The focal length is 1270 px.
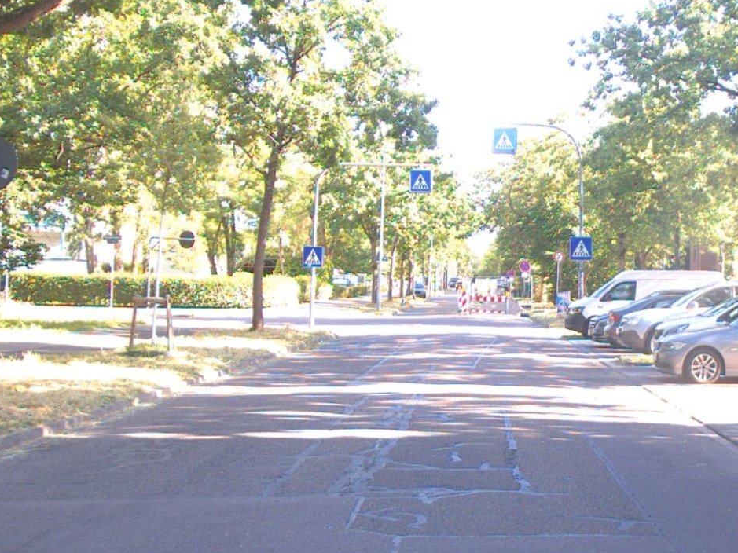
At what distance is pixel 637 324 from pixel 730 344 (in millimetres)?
7690

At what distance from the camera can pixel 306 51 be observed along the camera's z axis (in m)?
37.5

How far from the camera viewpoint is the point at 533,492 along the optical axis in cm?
946

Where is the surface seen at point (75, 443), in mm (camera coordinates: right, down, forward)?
(-2927, 1608, 13235)

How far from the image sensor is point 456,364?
84.3ft

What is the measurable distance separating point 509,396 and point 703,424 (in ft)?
12.5

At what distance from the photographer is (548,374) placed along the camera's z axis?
74.6ft

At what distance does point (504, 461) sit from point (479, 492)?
177 cm

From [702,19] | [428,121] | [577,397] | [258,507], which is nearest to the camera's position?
[258,507]

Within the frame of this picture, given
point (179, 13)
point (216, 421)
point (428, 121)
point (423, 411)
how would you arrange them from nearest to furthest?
point (216, 421), point (423, 411), point (179, 13), point (428, 121)

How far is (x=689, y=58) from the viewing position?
108ft

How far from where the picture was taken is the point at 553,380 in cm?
2116

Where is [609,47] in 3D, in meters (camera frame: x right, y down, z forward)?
(6.65, -6.07, 34.78)

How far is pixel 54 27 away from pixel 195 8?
20.1 metres

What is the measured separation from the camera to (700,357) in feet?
69.5

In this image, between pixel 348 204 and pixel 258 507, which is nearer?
pixel 258 507

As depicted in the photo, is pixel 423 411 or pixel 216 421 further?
pixel 423 411

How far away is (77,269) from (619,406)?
67.7 m

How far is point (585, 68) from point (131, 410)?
22.0 m

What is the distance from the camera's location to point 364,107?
38326 mm

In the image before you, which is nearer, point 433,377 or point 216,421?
point 216,421

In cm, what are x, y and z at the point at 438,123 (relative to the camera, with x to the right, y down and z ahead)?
(208, -440, 3838)

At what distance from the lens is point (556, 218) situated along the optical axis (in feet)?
246
